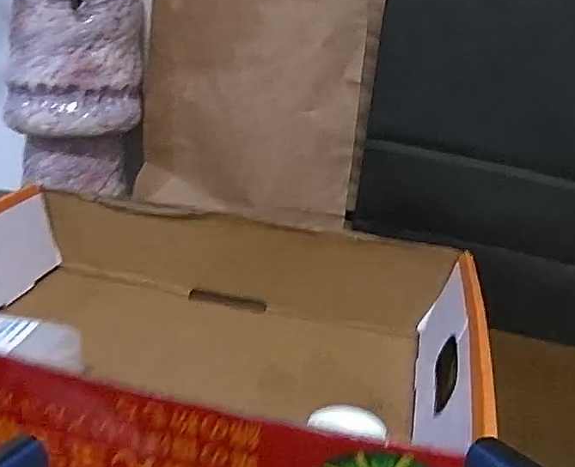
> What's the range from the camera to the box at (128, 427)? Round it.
approximately 24 cm
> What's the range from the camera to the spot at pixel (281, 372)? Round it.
approximately 39 cm
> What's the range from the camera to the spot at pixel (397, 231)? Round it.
approximately 49 cm
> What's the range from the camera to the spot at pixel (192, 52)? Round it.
approximately 55 cm
